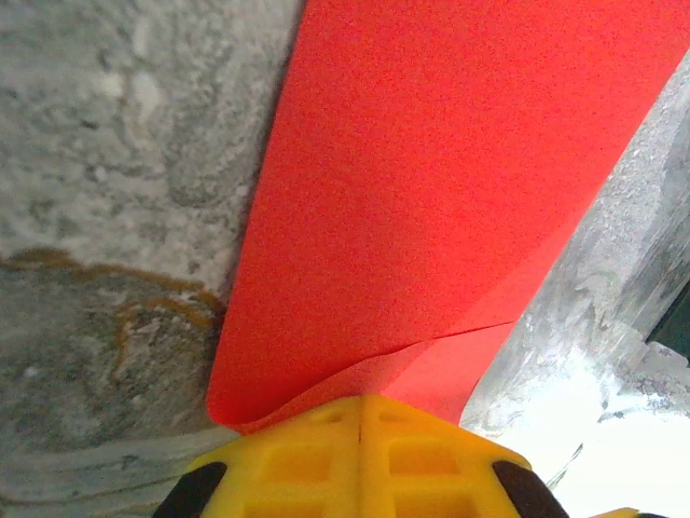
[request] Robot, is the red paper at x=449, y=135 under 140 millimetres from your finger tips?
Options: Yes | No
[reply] Yes
